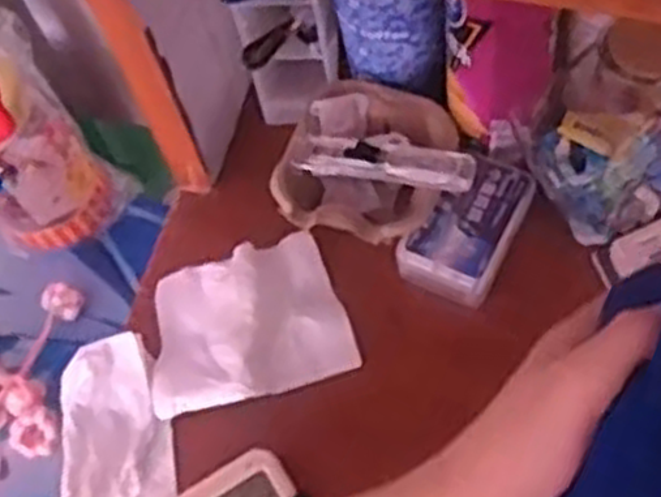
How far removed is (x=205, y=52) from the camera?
25.05 inches

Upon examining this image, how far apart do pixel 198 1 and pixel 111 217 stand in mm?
214

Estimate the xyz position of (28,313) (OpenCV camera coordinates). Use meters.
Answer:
(-0.206, 0.043, 0.733)

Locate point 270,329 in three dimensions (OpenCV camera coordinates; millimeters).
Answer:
(-34, 47, 614)

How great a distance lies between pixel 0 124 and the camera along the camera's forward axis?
1.291 ft

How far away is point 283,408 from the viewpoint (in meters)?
0.601

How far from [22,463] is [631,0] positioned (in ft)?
1.772

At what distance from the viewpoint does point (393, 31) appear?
1.994ft

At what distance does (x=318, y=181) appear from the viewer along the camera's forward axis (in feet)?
2.107

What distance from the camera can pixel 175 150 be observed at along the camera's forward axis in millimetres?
647

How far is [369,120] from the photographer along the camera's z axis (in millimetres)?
661

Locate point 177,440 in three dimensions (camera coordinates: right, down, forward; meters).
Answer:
(-0.085, 0.109, 0.602)

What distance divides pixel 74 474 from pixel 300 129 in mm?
238

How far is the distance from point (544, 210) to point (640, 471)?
0.333 meters

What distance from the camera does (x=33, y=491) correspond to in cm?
69.5

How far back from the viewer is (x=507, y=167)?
62.9cm
